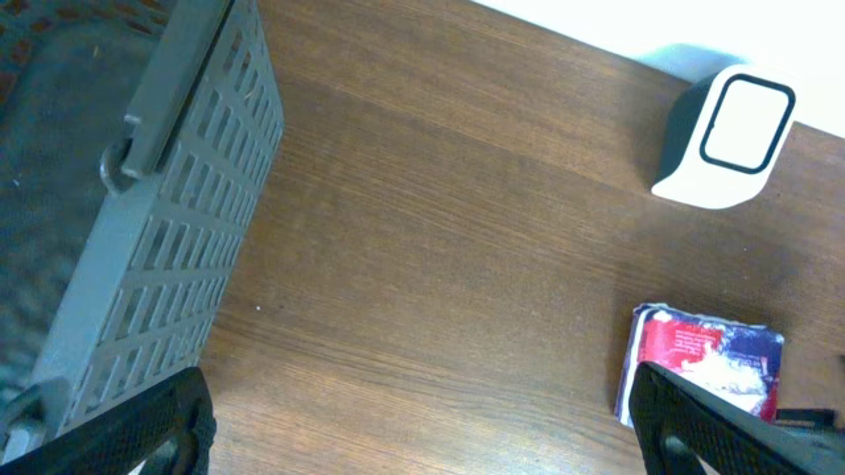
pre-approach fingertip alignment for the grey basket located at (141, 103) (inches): left by 4.4 and up by 1.8
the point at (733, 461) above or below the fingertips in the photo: below
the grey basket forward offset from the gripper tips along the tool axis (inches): 4.1
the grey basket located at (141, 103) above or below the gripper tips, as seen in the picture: above
